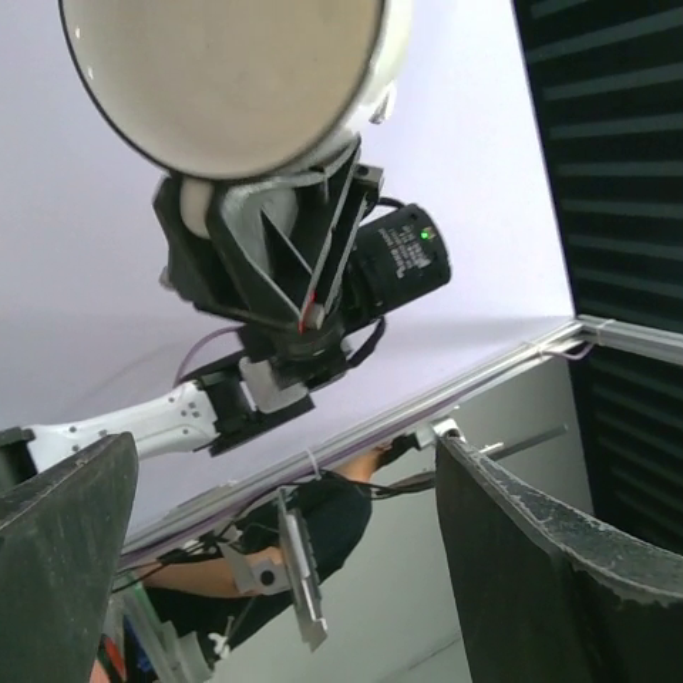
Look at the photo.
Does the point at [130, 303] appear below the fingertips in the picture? No
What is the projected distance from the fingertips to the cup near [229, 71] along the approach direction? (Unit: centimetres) 12.0 cm
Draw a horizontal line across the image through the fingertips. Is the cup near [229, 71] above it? Yes
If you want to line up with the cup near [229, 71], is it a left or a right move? Left
